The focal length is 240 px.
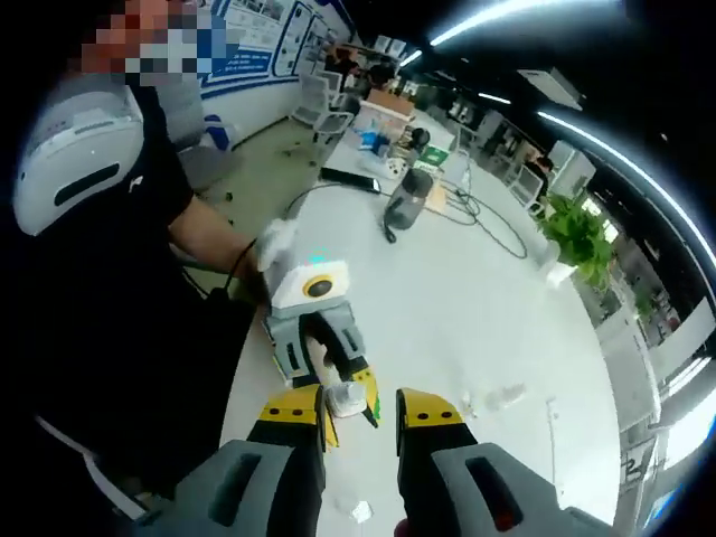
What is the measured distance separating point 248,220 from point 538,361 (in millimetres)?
1682

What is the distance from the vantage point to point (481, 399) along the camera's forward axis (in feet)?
1.030

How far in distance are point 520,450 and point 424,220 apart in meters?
0.571

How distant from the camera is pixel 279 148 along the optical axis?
7.500 ft

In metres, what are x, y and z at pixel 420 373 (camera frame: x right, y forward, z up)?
(0.074, 0.314, -0.137)

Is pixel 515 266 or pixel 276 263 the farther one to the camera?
pixel 515 266

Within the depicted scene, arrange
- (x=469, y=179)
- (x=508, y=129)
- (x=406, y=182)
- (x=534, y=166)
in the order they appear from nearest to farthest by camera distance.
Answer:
(x=406, y=182) → (x=469, y=179) → (x=534, y=166) → (x=508, y=129)

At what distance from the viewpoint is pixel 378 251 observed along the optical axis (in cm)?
45.1

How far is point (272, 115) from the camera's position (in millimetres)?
2538

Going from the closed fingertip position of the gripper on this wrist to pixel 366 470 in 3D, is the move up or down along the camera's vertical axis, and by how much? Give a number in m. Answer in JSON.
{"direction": "down", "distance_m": 0.166}

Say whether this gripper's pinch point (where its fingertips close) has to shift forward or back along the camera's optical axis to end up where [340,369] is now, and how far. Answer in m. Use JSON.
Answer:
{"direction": "forward", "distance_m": 0.086}

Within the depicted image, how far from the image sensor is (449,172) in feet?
3.329

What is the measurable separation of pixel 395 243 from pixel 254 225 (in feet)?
4.227

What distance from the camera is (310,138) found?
2.743 m

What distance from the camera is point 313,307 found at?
21.7 centimetres

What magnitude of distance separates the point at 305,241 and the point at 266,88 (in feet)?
9.597

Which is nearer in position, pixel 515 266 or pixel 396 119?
pixel 515 266

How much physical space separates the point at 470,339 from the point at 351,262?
252mm

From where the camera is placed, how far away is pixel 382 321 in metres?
0.350

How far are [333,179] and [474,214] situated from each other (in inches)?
20.87

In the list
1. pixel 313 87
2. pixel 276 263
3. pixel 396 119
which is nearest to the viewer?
pixel 276 263

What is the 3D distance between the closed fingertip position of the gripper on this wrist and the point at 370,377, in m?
0.084

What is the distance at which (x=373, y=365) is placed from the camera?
0.299 m

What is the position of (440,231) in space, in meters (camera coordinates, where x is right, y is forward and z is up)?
(0.189, 0.597, 0.120)

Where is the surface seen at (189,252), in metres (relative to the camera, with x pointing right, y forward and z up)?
(-0.287, 0.302, 0.039)

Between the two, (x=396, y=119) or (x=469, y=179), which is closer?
(x=396, y=119)

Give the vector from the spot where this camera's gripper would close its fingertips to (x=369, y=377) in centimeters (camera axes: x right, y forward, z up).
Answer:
(-1.0, 7.5, -3.6)
